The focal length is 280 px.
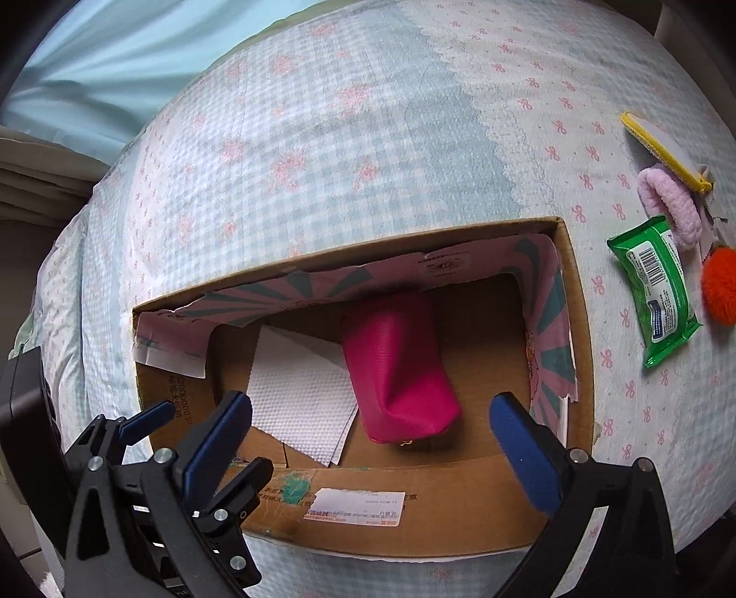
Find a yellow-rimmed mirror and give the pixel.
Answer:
[662,152]

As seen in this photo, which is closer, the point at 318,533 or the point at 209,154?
the point at 318,533

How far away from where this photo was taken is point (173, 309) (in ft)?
0.618

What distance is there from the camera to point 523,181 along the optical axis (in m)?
0.192

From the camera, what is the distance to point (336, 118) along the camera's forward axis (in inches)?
9.50

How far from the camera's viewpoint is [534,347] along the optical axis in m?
0.162

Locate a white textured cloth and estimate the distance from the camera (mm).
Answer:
(299, 395), 237 mm

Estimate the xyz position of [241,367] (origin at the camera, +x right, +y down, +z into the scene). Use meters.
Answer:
(-0.127, 0.051, 0.256)

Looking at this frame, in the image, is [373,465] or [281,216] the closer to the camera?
[373,465]

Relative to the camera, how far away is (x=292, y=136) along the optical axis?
0.844 feet

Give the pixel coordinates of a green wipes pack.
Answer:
[653, 290]

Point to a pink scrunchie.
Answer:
(667, 202)

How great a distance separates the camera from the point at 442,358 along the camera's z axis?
20.4cm

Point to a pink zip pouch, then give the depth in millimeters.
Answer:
(395, 368), 170 millimeters

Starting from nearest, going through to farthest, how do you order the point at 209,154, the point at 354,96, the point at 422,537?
1. the point at 422,537
2. the point at 354,96
3. the point at 209,154

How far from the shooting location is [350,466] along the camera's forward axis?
0.223m

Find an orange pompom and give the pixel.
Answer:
[722, 290]

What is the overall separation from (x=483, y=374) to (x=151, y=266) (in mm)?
455

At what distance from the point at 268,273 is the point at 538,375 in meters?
0.177

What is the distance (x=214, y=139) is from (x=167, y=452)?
41.1cm

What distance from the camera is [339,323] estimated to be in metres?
0.227

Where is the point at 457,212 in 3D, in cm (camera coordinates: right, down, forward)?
(7.1, -8.3, 20.9)

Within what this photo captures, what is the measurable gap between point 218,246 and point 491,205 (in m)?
0.282
